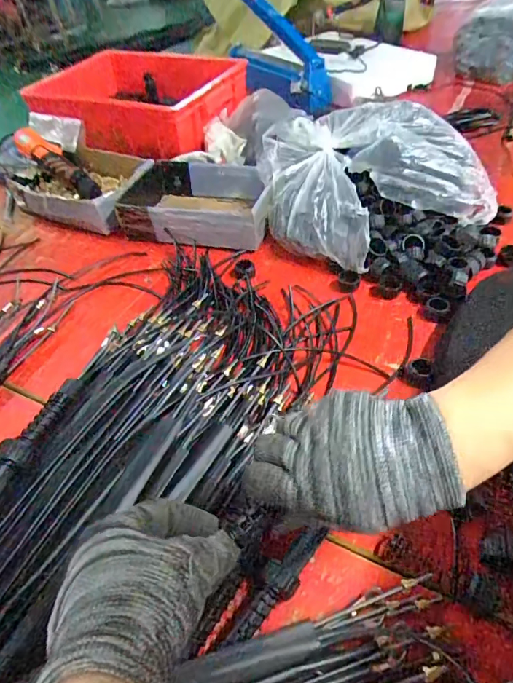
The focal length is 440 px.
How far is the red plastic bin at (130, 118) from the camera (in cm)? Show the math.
Endpoints: (21, 90), (241, 101)
Real size ~ 47.8 cm
Size in pixels = sqrt((241 - 21)**2 + (101 - 90)**2) = 220 px
Distance from the camera = focal length * real size / size in pixels = 440 * 47.8 / 220 = 95.6 cm
